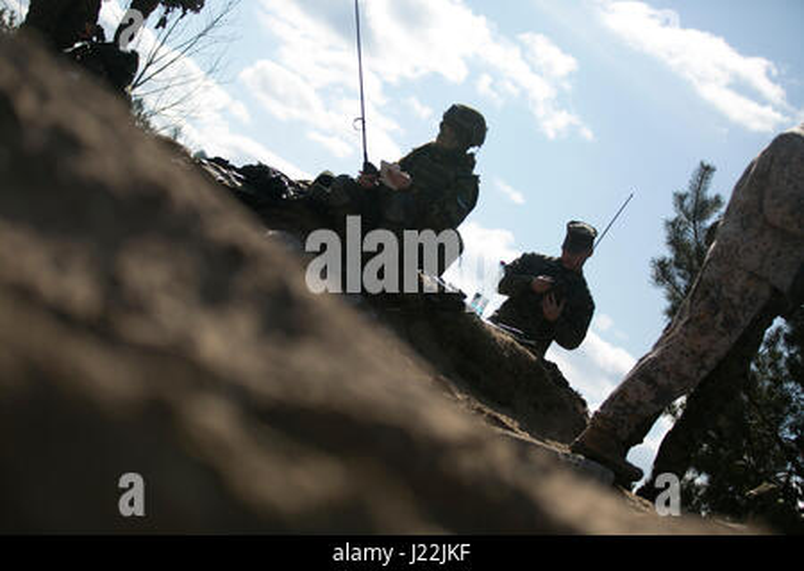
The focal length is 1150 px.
* **the soldier's boot @ (606,452) span across:** 0.12m
* **the soldier's boot @ (606,452) overall length:** 0.28m
* **the soldier's boot @ (606,452) depth from viewpoint:** 4.44m
